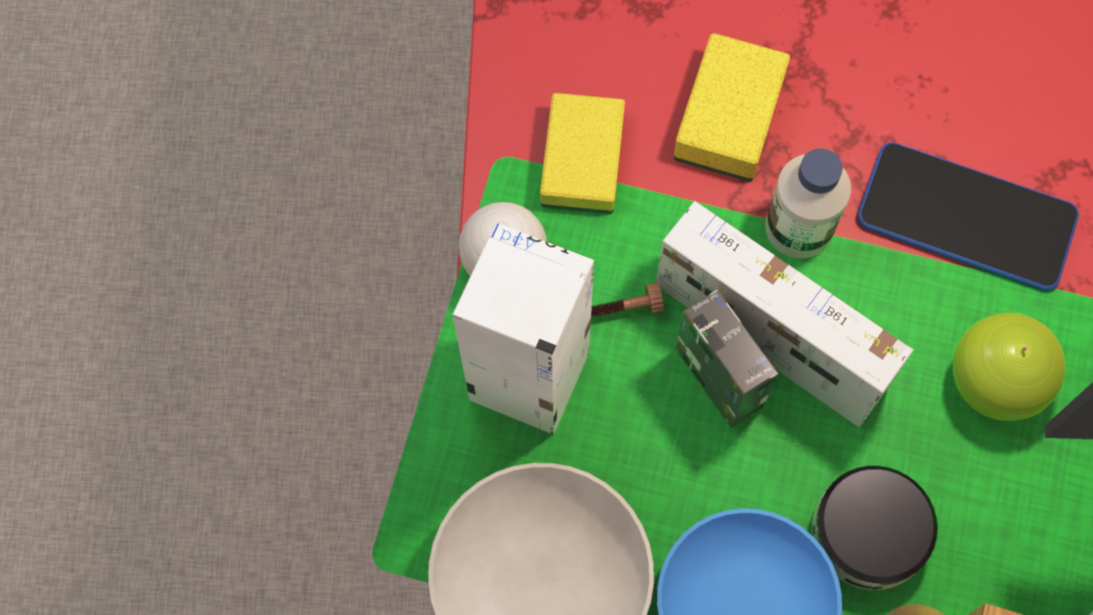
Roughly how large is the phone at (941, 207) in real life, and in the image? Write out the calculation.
Real size: about 16.0 cm
Opposite edges: (868, 182), (1068, 250)
Apparent size = sqrt((1068 - 868)^2 + (250 - 182)^2) = 211 px
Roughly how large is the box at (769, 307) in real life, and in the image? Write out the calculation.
Real size: about 18.7 cm
Opposite edges: (667, 236), (886, 389)
Apparent size = sqrt((886 - 667)^2 + (389 - 236)^2) = 267 px
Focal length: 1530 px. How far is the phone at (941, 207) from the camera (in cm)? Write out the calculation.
Depth = focal length * real size / apparent size = 1530 * 16.0 / 211 = 116.0 cm
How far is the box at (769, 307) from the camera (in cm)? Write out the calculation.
Depth = focal length * real size / apparent size = 1530 * 18.7 / 267 = 107.2 cm
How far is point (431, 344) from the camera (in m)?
2.162
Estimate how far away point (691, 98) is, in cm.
120.0
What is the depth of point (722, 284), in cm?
109.1
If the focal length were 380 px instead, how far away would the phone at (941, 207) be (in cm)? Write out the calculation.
Depth = focal length * real size / apparent size = 380 * 16.0 / 211 = 28.8 cm
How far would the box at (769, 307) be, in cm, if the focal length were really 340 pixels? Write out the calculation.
Depth = focal length * real size / apparent size = 340 * 18.7 / 267 = 23.8 cm
